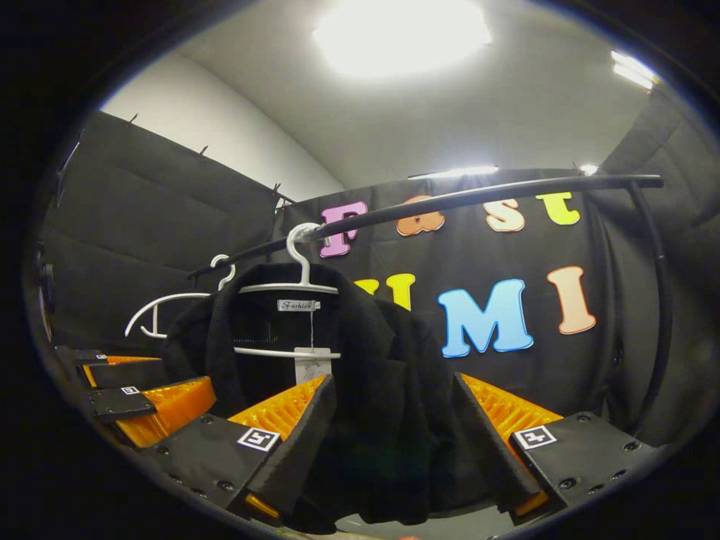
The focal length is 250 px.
The jacket seen at (x=376, y=390) appears at a camera distance of 10.6 inches.
The camera is separated from the surface at (x=500, y=362) by 27.4 inches.
The distance between the lens and the surface at (x=196, y=252) is 34.0 inches.
From the viewpoint of this photo, the surface at (x=517, y=405) is 3.1 inches away.
